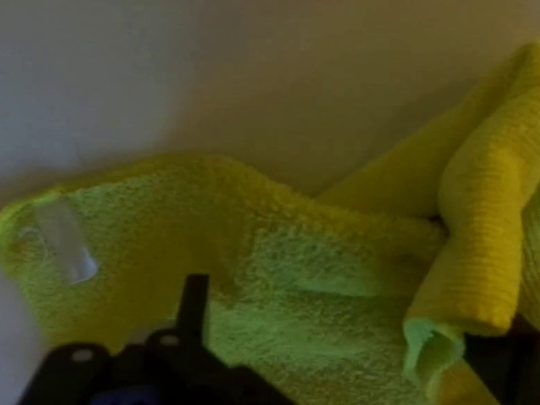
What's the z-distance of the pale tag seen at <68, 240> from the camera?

23.0 cm

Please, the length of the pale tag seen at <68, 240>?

3.9 cm

